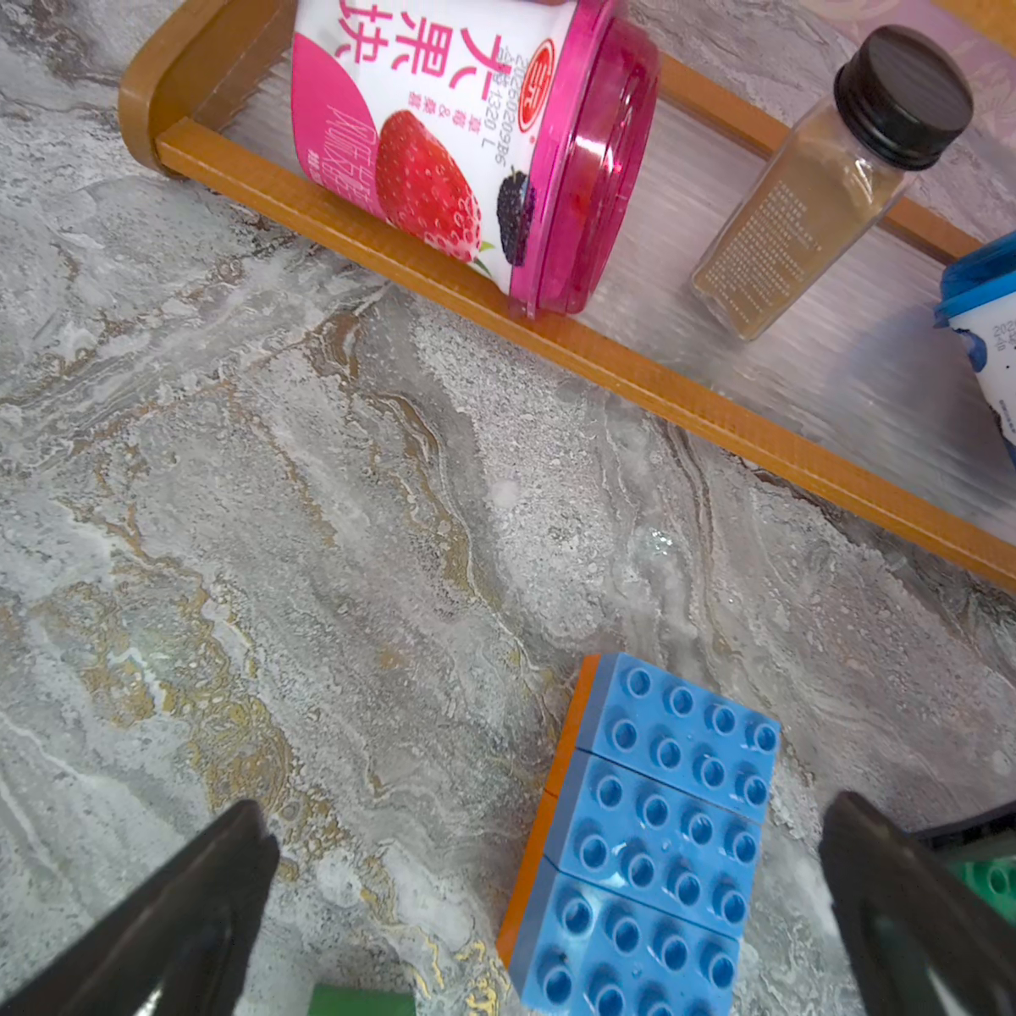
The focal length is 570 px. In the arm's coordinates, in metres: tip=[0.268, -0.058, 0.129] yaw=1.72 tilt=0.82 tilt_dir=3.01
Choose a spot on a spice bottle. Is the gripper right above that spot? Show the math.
Spice bottle: at (897, 111)
Spot straight below the gripper: (452, 754)
Error right in the picture ≈ 0.109 m
Error up in the picture ≈ 0.178 m
Picture right, in the arm's axes = (cos(yaw), sin(yaw)) = (cos(1.72), sin(1.72)) = (-0.149, 0.989)
Picture up, in the arm's axes = (-sin(yaw), cos(yaw)) = (-0.989, -0.149)
Move = error right · picture right + error up · picture up = 0.109 · (-0.149, 0.989) + 0.178 · (-0.989, -0.149) = (-0.192, 0.081) m
Target = tip + move = (0.268, -0.058) + (-0.192, 0.081) = (0.076, 0.023) m
Length of the move = √((-0.192)² + 0.081²) = 0.208 m
Lined up (within 0.02 m)? 0.208 ≥ 0.02, so no
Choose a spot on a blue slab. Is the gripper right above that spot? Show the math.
Blue slab: at (637, 837)
Spot straight below the gripper: (452, 754)
Error right in the picture ≈ 0.051 m
Error up in the picture ≈ -0.021 m
Picture right, in the arm's axes = (cos(yaw), sin(yaw)) = (cos(1.72), sin(1.72)) = (-0.149, 0.989)
Picture up, in the arm's axes = (-sin(yaw), cos(yaw)) = (-0.989, -0.149)
Move = error right · picture right + error up · picture up = 0.051 · (-0.149, 0.989) + (-0.021) · (-0.989, -0.149) = (0.013, 0.054) m
Target = tip + move = (0.268, -0.058) + (0.013, 0.054) = (0.281, -0.004) m
Length of the move = √(0.013² + 0.054²) = 0.056 m
Lined up (within 0.02 m)? 0.056 ≥ 0.02, so no
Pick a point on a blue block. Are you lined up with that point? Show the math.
Blue block: at (659, 725)
Spot straight below the gripper: (452, 754)
Error right in the picture ≈ 0.061 m
Error up in the picture ≈ 0.010 m
Picture right, in the arm's axes = (cos(yaw), sin(yaw)) = (cos(1.72), sin(1.72)) = (-0.149, 0.989)
Picture up, in the arm's axes = (-sin(yaw), cos(yaw)) = (-0.989, -0.149)
Move = error right · picture right + error up · picture up = 0.061 · (-0.149, 0.989) + 0.010 · (-0.989, -0.149) = (-0.019, 0.059) m
Target = tip + move = (0.268, -0.058) + (-0.019, 0.059) = (0.249, 0.001) m
Length of the move = √((-0.019)² + 0.059²) = 0.062 m
Lined up (within 0.02 m)? 0.062 ≥ 0.02, so no
